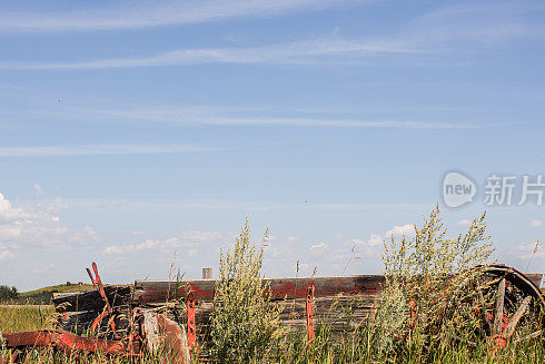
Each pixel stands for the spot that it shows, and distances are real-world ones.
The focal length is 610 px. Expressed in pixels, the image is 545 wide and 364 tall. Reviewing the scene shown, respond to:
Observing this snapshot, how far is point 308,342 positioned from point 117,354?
7.67 ft

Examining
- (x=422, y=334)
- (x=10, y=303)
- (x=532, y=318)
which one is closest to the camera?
(x=422, y=334)

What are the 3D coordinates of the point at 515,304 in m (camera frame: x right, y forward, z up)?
(3.55, 9.11, -1.81)

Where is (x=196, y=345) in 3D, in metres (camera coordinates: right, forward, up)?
(-0.93, 7.41, -2.01)

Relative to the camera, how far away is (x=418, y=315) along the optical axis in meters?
7.54

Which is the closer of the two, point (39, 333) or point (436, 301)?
point (39, 333)

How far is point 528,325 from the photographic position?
8416 mm

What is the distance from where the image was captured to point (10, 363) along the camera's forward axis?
5764 mm

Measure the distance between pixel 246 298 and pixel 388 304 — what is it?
1.68m

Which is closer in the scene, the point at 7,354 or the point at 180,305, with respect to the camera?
the point at 7,354

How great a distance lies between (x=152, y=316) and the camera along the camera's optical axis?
685 centimetres

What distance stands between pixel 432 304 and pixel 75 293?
468 cm

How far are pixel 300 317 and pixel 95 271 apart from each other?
2.89m

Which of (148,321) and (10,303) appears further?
(10,303)

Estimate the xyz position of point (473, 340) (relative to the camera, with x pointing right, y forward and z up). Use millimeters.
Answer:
(2626, 8117, -2082)

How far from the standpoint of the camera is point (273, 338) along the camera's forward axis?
7.27 meters

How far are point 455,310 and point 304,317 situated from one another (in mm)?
1932

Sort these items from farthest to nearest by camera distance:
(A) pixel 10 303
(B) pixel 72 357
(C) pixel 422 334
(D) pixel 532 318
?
1. (A) pixel 10 303
2. (D) pixel 532 318
3. (C) pixel 422 334
4. (B) pixel 72 357

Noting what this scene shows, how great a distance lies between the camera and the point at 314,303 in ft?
27.1

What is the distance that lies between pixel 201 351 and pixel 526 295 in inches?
192

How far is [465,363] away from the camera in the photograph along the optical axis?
21.6 ft

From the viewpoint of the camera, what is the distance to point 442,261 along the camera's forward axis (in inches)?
313

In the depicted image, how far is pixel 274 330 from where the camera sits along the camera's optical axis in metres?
7.36
